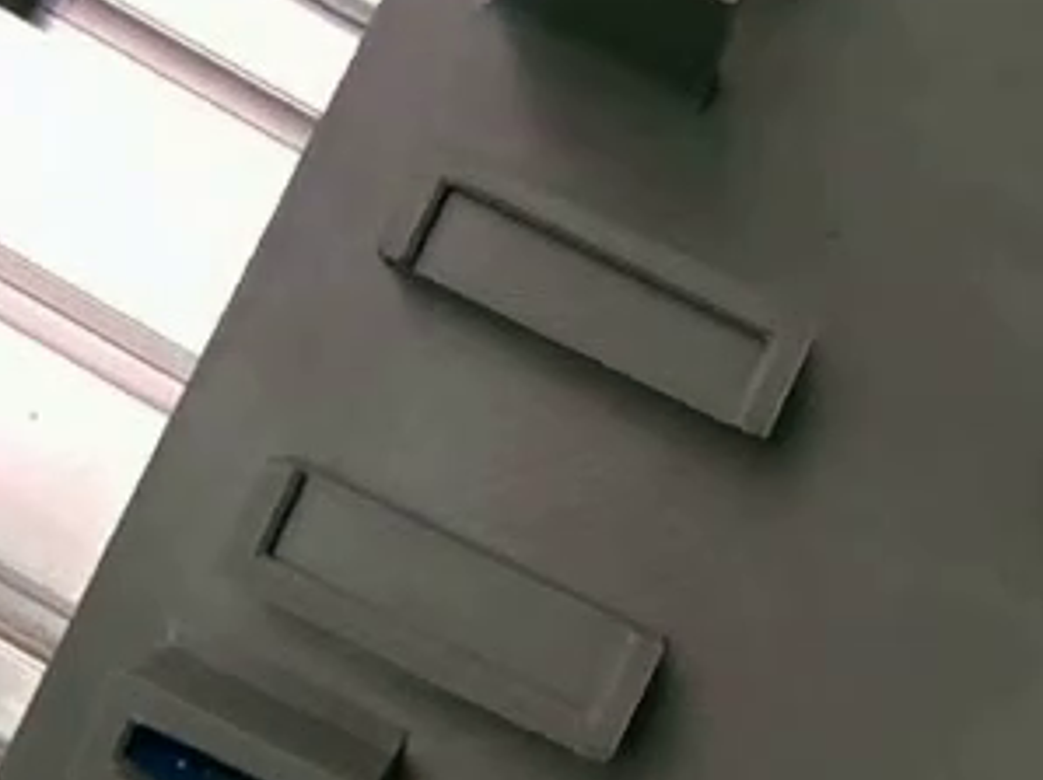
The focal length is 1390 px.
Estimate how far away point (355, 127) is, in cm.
19.7
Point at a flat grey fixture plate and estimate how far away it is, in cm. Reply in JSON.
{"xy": [953, 610], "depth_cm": 19.5}
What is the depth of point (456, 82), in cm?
19.7
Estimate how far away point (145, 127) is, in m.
0.203
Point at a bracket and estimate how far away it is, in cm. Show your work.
Position in the image: (260, 729)
Edge pixels: (119, 686), (386, 779)
Span in pixels = sqrt((386 - 119)**2 + (779 - 686)**2) = 283 px
Real span ~ 3.5 cm
Depth = focal length * real span / span in pixels = 1390 * 3.5 / 283 = 17.2 cm
